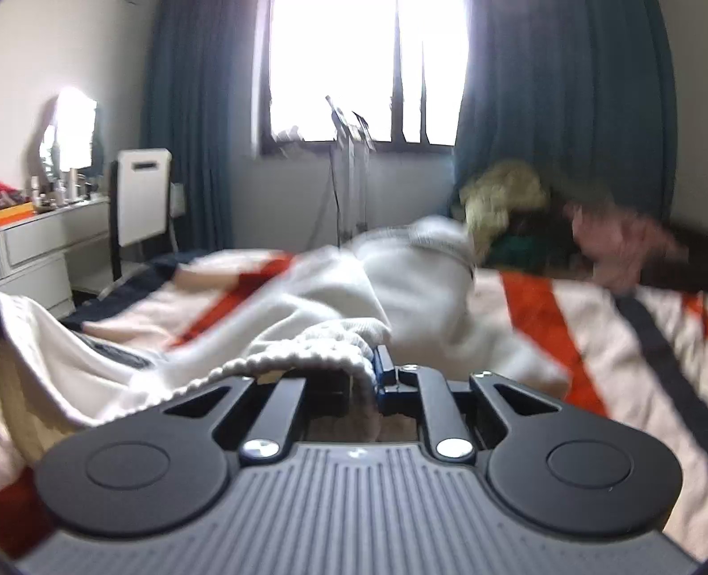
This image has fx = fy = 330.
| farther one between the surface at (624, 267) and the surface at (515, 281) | surface at (624, 267) |
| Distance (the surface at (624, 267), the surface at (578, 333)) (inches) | 32 |
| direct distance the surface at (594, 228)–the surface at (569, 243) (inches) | 5 |
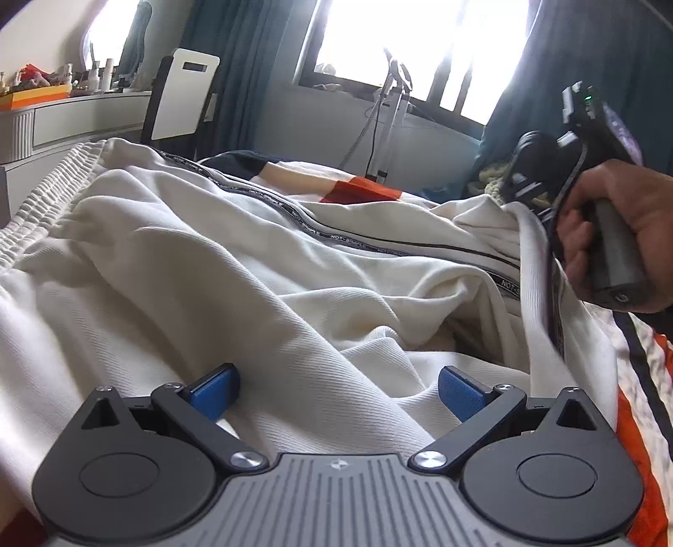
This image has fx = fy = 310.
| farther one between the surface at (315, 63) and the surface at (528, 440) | surface at (315, 63) |
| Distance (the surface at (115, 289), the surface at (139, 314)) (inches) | 1 |
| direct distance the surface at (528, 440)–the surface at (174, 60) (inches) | 50 |
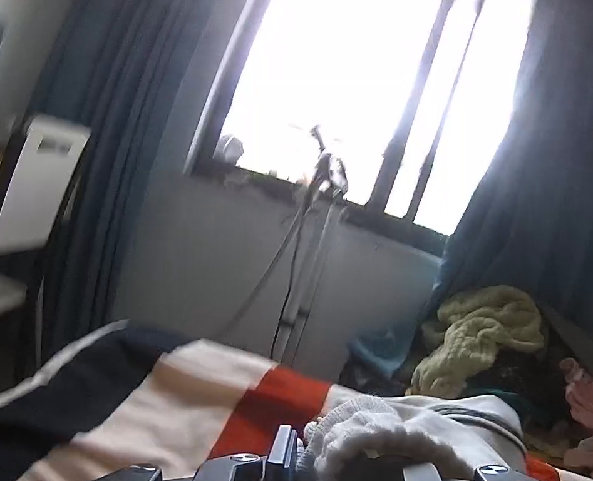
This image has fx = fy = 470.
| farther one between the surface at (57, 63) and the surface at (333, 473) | surface at (57, 63) |
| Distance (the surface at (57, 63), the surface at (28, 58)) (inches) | 5 |
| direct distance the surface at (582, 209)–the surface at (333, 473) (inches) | 74 |
